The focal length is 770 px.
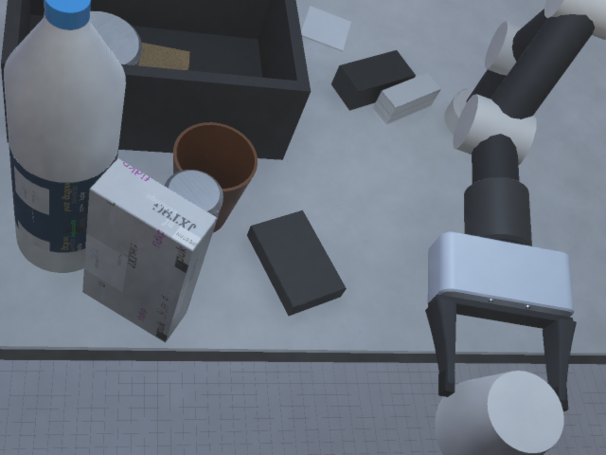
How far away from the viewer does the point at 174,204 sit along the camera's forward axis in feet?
1.996

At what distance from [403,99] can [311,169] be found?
0.513 feet

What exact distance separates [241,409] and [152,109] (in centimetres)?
86.9

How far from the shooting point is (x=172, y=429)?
1455mm

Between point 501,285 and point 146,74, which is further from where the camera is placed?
point 146,74

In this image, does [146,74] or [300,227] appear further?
[300,227]

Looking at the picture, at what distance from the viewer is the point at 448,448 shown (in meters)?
0.639

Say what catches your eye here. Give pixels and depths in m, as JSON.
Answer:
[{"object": "block", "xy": [406, 98], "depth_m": 0.952}, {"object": "box", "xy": [369, 78], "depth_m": 0.949}, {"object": "bottle", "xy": [61, 131], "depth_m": 0.565}]

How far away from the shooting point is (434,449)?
1577 millimetres

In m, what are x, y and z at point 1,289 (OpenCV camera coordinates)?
(-0.283, 0.058, 0.721)

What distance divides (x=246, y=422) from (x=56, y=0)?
1.126 m

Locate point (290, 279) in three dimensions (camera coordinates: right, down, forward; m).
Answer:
(-0.013, 0.053, 0.786)

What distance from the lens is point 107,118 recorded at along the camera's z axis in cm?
57.8

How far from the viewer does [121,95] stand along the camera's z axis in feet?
1.909

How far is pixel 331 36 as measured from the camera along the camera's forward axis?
1021mm

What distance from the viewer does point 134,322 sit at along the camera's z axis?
0.735 metres

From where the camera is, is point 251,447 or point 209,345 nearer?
point 209,345

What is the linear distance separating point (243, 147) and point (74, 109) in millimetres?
240
